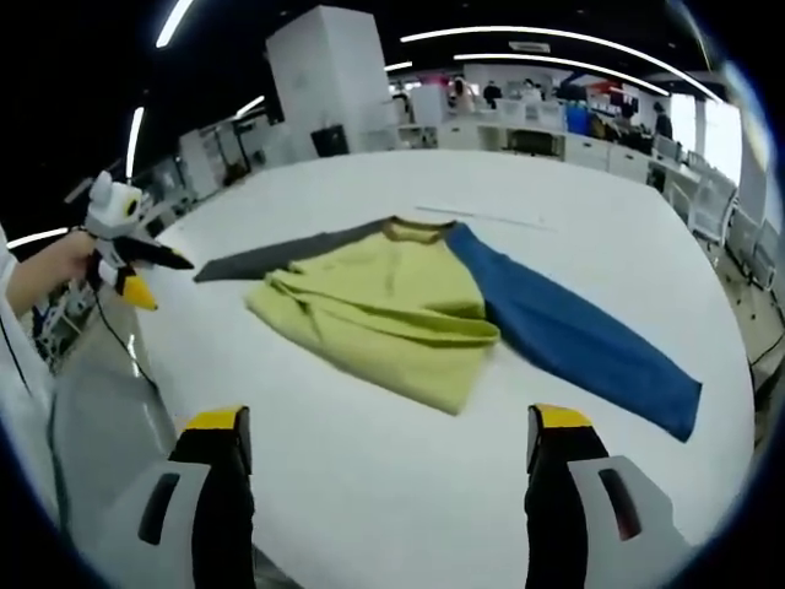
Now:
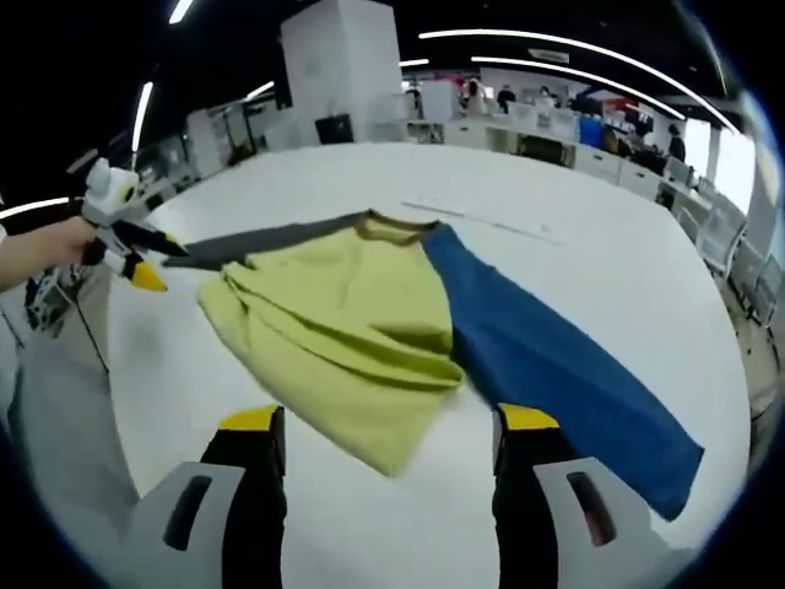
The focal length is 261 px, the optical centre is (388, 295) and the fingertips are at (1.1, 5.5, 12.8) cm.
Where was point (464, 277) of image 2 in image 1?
[485, 265]
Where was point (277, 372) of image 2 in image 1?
[352, 351]
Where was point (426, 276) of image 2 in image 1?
[454, 266]
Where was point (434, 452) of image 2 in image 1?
[486, 394]
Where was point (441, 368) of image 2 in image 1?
[481, 329]
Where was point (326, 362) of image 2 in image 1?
[393, 336]
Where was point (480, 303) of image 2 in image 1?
[501, 283]
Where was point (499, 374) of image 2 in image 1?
[527, 334]
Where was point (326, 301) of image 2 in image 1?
[378, 291]
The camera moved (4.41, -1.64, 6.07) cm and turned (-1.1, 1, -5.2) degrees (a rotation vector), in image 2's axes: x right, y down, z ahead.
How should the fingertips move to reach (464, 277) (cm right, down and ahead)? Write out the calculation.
Match in image 1: (485, 265)
Lens distortion: too large to triangulate
Depth by eye ≈ 26.9 cm
Right of the camera ≈ 8.1 cm
Down from the camera ≈ -1.9 cm
Offset = (right, down, depth) - fingertips = (8.1, -1.9, 26.9) - (1.1, 5.5, 12.8) = (7.0, -7.4, 14.1) cm
Between the fingers? no
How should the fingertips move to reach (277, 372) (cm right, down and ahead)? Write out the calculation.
Match in image 1: (352, 351)
Lens distortion: too large to triangulate
Depth by eye ≈ 19.1 cm
Right of the camera ≈ -8.9 cm
Down from the camera ≈ 6.2 cm
Offset = (right, down, depth) - fingertips = (-8.9, 6.2, 19.1) - (1.1, 5.5, 12.8) = (-10.0, 0.7, 6.3) cm
Between the fingers? no
